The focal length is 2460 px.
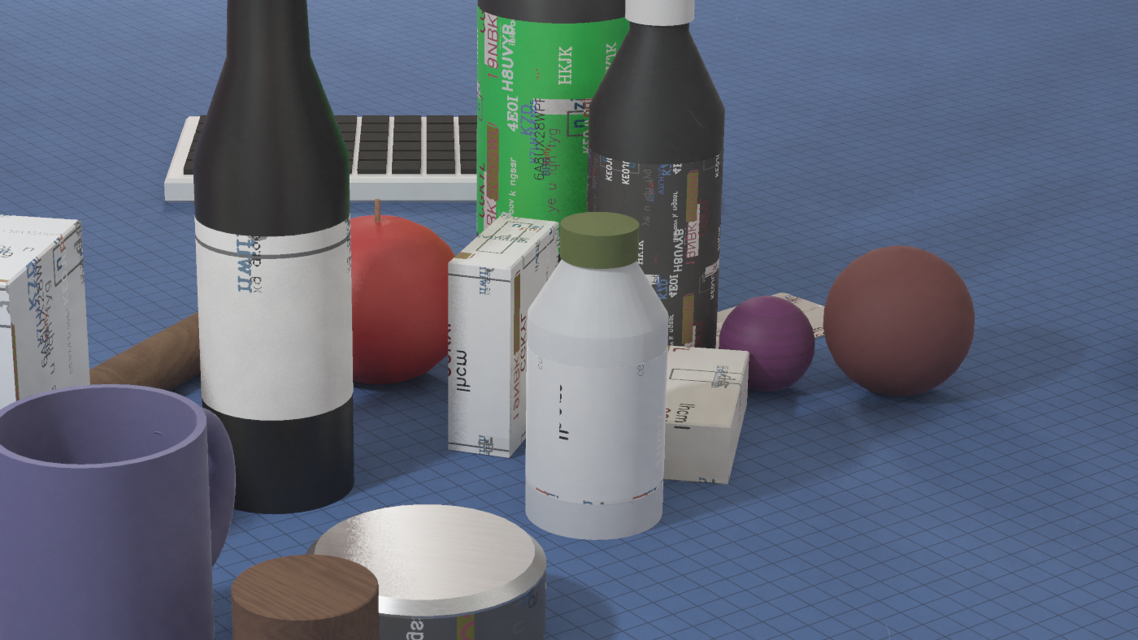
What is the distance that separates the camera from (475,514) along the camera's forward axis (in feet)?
2.914

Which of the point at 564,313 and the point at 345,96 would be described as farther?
the point at 345,96

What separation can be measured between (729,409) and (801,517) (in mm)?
61

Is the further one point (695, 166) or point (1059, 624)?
point (695, 166)

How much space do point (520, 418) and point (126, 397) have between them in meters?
0.237

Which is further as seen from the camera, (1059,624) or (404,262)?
(404,262)

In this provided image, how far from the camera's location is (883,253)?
107.8 centimetres

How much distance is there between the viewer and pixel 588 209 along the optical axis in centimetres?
109.6

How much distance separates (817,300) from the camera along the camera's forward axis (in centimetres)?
121.4

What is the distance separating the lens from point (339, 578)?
0.779 m

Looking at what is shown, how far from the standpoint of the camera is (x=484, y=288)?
39.41 inches

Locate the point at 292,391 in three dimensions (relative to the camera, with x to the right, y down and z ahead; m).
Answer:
(-0.107, 0.028, 0.953)

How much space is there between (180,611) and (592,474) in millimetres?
197

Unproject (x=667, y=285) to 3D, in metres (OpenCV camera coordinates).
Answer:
(0.043, -0.015, 1.084)

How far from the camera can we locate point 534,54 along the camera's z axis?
111.9 centimetres

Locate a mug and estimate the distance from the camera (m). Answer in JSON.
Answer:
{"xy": [111, 516], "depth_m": 0.778}

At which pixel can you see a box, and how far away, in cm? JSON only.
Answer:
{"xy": [494, 331], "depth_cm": 100.6}

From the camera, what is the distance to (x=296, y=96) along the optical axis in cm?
92.5

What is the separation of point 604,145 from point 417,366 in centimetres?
12.7
